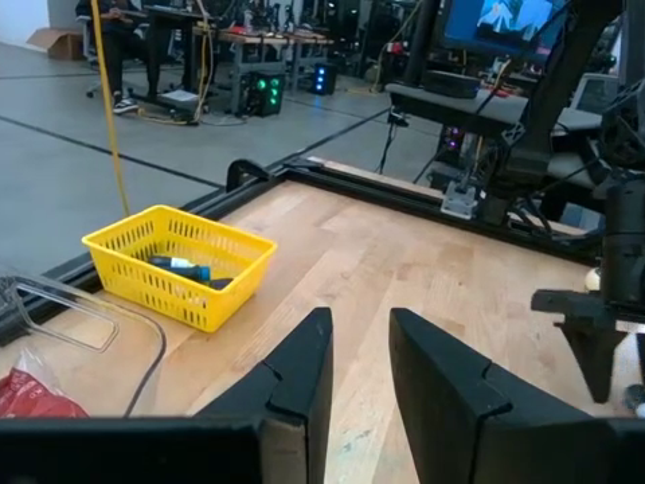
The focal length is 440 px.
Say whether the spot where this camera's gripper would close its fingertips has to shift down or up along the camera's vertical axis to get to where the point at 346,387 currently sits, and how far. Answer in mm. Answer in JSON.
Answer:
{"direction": "down", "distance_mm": 103}

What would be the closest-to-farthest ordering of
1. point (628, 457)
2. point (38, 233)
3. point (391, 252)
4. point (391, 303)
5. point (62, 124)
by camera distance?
1. point (628, 457)
2. point (391, 303)
3. point (391, 252)
4. point (38, 233)
5. point (62, 124)

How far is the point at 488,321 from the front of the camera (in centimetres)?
49.0

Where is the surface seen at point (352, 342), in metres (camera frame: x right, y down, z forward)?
(0.030, 0.097, 0.423)

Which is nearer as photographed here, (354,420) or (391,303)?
(354,420)

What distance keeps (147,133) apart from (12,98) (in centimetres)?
139.7

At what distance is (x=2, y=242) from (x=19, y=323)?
1933 mm

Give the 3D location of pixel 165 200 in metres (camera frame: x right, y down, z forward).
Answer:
(-0.924, -0.242, 2.566)

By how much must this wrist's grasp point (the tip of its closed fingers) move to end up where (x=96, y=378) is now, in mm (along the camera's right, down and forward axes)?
(-185, 86, 224)

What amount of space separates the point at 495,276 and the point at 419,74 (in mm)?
768

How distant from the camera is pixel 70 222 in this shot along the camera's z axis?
84.41 inches

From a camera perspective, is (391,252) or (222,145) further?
(222,145)

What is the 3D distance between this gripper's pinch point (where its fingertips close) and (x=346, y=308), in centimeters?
36.4

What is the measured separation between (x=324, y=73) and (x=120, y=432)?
594.4 centimetres

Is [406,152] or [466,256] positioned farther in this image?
[406,152]

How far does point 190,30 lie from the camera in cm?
407.3

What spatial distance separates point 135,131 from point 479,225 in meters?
3.588

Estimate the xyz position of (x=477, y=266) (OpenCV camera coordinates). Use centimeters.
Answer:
(21.9, 3.5, 61.2)

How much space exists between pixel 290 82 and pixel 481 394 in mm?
5980

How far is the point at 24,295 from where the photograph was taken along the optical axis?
37.7 centimetres

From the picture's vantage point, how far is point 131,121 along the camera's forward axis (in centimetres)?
387.7

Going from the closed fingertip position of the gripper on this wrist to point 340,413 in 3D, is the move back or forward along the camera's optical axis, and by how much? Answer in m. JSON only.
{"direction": "forward", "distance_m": 0.233}

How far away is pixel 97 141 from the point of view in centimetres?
324.2

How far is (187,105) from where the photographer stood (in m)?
4.122

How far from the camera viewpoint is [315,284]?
1.651 feet

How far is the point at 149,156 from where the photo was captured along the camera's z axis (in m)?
3.168

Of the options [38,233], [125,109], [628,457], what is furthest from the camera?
[125,109]
